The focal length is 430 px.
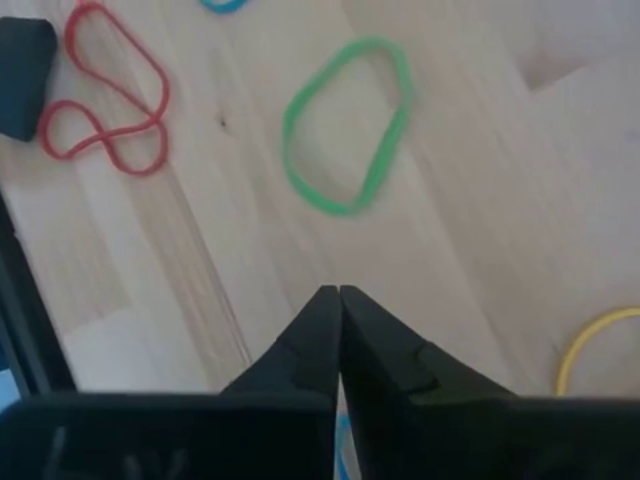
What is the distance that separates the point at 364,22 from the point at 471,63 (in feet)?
0.144

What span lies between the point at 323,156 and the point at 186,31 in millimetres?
83

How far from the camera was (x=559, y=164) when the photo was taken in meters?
0.158

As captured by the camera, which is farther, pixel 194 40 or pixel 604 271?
pixel 194 40

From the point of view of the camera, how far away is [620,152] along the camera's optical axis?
0.508 feet

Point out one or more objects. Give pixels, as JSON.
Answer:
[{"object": "green band", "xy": [344, 126]}]

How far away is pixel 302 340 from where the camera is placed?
7.4 cm

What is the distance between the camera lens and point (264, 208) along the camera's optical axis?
179 millimetres

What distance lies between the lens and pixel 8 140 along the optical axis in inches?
7.99

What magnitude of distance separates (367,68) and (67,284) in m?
0.167

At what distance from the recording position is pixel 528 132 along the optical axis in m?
0.160

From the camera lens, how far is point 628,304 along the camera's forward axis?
0.156 meters

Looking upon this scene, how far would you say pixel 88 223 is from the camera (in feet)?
0.642

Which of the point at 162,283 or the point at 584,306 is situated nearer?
the point at 584,306

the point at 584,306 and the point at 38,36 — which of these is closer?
the point at 584,306

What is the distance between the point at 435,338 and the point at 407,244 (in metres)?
0.037

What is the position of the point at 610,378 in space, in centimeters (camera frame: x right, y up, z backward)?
(10.2, -4.8, -15.7)

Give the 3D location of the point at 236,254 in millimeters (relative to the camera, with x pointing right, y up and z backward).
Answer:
(-36, -6, -182)
